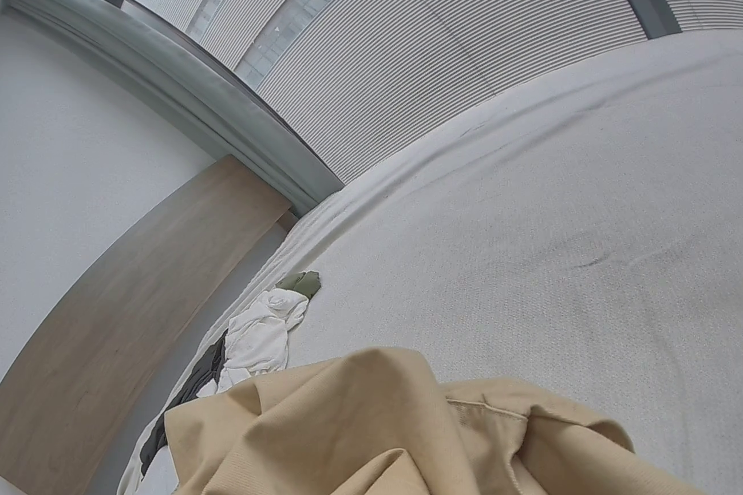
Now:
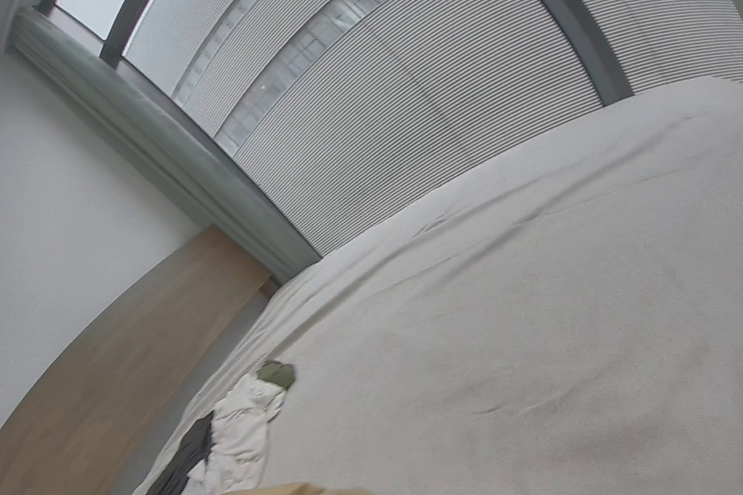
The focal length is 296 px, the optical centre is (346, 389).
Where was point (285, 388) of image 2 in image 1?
[309, 297]
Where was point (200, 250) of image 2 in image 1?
[215, 180]
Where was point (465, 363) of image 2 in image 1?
[544, 224]
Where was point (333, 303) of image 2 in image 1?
[363, 211]
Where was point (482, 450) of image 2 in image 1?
[593, 305]
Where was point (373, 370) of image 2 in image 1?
[419, 253]
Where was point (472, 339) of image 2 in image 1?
[547, 204]
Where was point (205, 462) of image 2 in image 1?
[215, 380]
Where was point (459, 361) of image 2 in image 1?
[536, 224]
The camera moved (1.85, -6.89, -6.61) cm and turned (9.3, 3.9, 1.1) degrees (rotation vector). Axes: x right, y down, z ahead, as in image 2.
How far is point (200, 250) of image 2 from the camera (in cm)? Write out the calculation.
Match in image 1: (215, 180)
Lens distortion: too large to triangulate
Estimated depth ≈ 118.2 cm
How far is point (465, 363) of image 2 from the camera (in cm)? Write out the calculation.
Match in image 1: (544, 224)
Lens distortion: too large to triangulate
Estimated depth ≈ 27.0 cm
